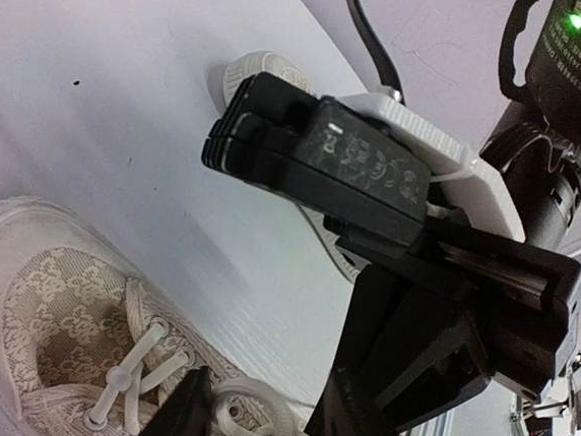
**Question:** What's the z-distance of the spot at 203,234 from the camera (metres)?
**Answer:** That's 0.226 metres.

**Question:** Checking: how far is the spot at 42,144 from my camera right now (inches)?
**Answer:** Somewhere near 6.2 inches.

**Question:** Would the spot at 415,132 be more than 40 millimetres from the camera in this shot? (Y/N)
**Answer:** Y

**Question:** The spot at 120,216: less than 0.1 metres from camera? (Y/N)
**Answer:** N

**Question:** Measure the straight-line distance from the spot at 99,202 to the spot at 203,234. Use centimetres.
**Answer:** ~7.3 centimetres

